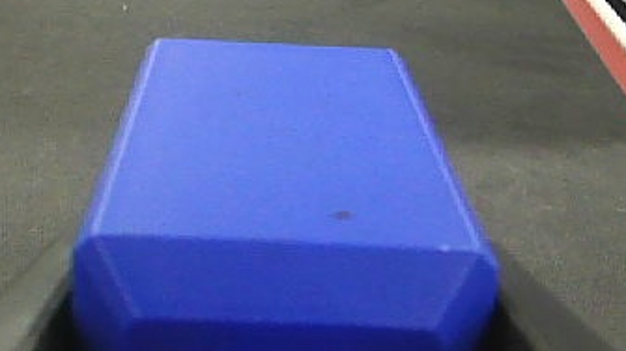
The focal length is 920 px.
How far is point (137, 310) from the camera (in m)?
0.089
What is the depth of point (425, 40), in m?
0.867
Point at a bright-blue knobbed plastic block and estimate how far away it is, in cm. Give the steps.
Location: (284, 256)
Opposite edges: (73, 297), (494, 297)
Size in pixels = 494 - 73 = 421 px
Real size ≈ 4.4 cm
Distance from the camera = focal length · real size / size in pixels = 920 · 4.4 / 421 = 9.6 cm
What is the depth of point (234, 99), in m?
0.135
